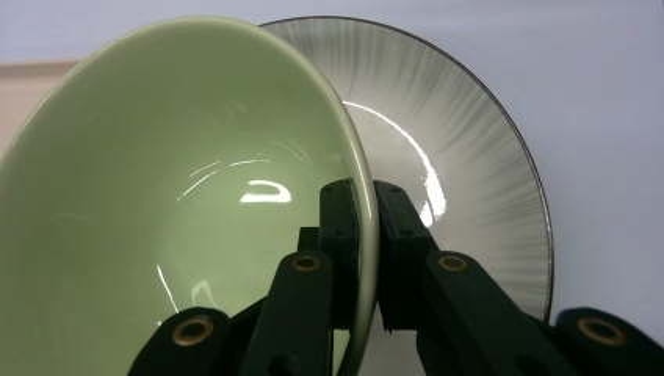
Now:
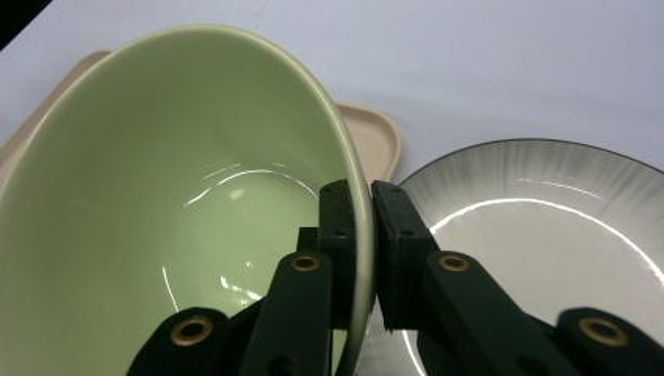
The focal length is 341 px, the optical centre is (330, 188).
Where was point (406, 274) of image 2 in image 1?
on the gripper
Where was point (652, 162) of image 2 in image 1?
[403, 22]
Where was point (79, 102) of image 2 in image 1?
moved
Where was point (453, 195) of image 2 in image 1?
[194, 127]
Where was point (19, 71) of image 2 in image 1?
out of view
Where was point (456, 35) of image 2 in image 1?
out of view
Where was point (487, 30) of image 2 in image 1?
out of view
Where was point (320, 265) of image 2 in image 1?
on the gripper
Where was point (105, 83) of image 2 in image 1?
moved
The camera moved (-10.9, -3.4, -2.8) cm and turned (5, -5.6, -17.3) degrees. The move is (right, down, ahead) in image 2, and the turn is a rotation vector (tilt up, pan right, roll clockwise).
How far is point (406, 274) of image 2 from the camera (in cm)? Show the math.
Same point in image 1: it moves with the camera, so can't triangulate
Estimated depth ≈ 7.4 cm
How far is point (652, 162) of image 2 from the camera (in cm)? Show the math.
Same point in image 1: (403, 22)
Lens distortion: small
Without the rotation = (403, 22) rotated by (-5, 5.6, 17.3) degrees = (477, 86)
Disparity in x = 477 − 652 = -175 px
Pixels from centre = 477 − 330 = 147 px
Depth = (focal length × move right − pixels from centre × move ahead) ÷ disparity = (341 × (-10.9) − 147 × (-2.8)) ÷ (-175) = (-3716.9 − (-411.6)) ÷ (-175) = -3305.3 ÷ (-175) = 18.9 cm
